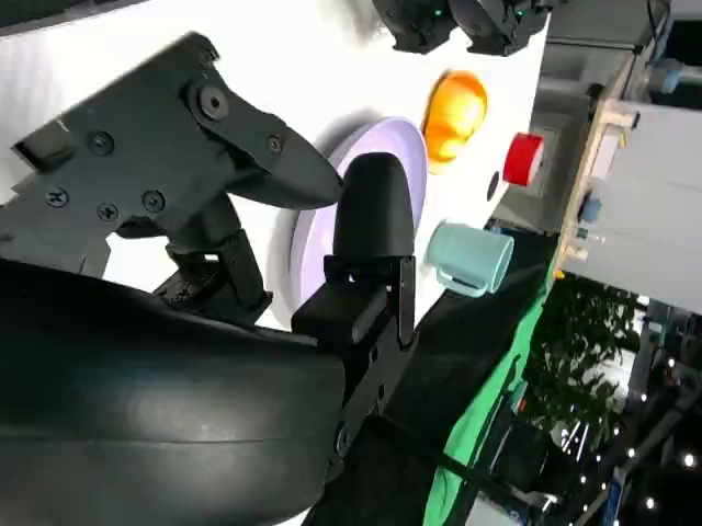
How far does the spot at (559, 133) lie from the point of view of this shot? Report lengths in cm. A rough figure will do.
approx. 197 centimeters
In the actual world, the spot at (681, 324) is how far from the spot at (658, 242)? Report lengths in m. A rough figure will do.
approx. 2.70 meters
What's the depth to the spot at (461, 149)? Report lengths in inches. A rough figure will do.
approx. 18 inches
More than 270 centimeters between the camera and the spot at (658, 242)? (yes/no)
no
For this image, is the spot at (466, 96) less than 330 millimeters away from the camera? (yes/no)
no
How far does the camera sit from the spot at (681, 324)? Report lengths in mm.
approx. 4117 millimeters
